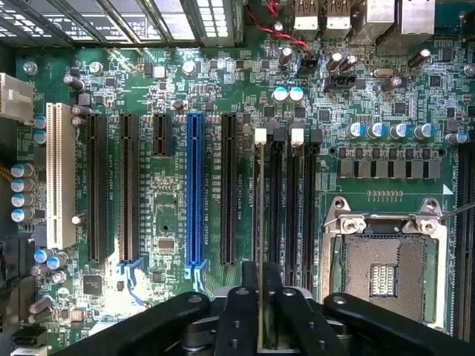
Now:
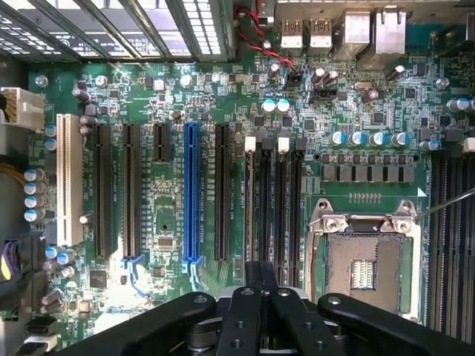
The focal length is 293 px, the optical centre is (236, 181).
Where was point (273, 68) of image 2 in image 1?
[285, 53]
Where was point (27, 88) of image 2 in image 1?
[13, 75]
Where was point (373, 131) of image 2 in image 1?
[394, 123]
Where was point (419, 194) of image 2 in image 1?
[445, 192]
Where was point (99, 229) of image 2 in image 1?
[94, 230]
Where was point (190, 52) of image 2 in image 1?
[194, 35]
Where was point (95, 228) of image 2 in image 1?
[89, 229]
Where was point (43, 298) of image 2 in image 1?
[31, 306]
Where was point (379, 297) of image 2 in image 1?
[401, 305]
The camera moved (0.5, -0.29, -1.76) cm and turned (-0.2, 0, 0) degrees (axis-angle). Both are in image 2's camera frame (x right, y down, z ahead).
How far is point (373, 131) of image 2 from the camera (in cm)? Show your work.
Match in image 1: (394, 123)
Lens distortion: small
With the camera's turn undone = (394, 123) rotated by (0.2, 0, 0) degrees = (394, 122)
Parallax in x = 394 − 373 = 21 px
Pixels from centre = 394 − 236 = 158 px
Depth = (focal length × move right − pixels from centre × move ahead) / parallax = (293 × 0.5 − 158 × (-1.76)) / 21 = (146.5 − (-278.08)) / 21 = 424.58 / 21 = 20.2 cm
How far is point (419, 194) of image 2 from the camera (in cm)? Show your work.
Match in image 1: (445, 192)
Lens distortion: small
With the camera's turn undone = (445, 192) rotated by (0.2, 0, 0) degrees = (445, 191)
Parallax in x = 445 − 419 = 26 px
Pixels from centre = 445 − 236 = 209 px
Depth = (focal length × move right − pixels from centre × move ahead) / parallax = (293 × 0.5 − 209 × (-1.76)) / 26 = (146.5 − (-367.84)) / 26 = 514.34 / 26 = 19.8 cm
